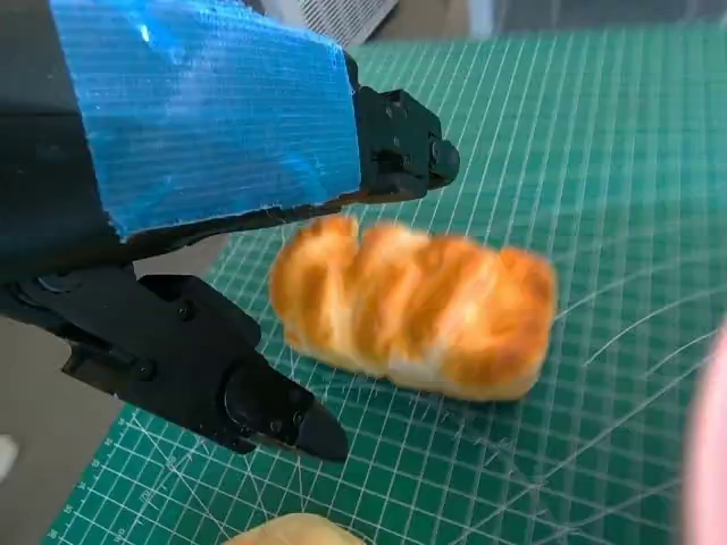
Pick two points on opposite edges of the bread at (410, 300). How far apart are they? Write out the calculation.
Physical size ≈ 5.9 cm
Edges: (394, 381), (424, 234)
Size in the image = √((424 - 394)² + (381 - 234)²) = 150 px
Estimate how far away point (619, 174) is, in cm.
21.0
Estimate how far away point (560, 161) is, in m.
0.224
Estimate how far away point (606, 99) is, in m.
0.240
